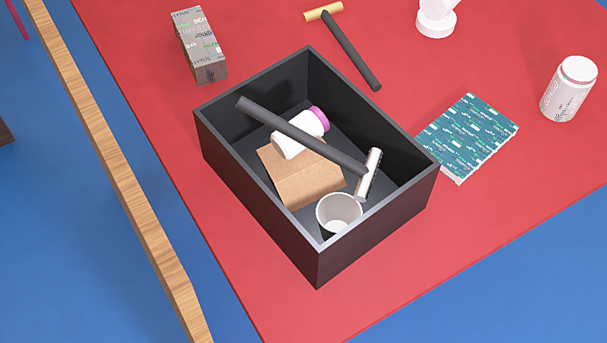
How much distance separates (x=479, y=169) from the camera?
1324 millimetres

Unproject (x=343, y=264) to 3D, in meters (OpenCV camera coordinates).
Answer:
(0.079, 0.180, 1.161)

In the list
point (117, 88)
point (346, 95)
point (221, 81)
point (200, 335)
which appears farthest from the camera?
point (117, 88)

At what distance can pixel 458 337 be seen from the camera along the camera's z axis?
2.030m

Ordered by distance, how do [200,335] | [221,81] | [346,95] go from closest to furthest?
[200,335] < [346,95] < [221,81]

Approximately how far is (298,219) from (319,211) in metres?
0.083

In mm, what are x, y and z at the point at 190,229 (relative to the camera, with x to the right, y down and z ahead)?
(-425, 217, 2247)

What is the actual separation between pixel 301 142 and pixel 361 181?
137 mm

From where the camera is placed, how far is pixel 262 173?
1309mm

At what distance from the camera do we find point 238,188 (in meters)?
1.228

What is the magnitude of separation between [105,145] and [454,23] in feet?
3.679

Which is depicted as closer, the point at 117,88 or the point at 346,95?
the point at 346,95

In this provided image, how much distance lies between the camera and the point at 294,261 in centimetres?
117.9

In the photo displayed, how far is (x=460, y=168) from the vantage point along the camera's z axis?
4.245ft

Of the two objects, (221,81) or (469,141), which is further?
(221,81)

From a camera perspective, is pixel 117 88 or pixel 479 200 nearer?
pixel 479 200

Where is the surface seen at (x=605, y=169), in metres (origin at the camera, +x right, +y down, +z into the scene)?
(0.673, -0.004, 1.327)

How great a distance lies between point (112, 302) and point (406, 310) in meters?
1.028

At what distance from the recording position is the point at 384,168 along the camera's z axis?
1.300 m

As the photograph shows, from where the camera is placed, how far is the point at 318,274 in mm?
1104

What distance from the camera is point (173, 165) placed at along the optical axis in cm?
132.2

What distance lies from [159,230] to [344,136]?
813 millimetres

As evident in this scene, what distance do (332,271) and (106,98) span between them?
1784 mm
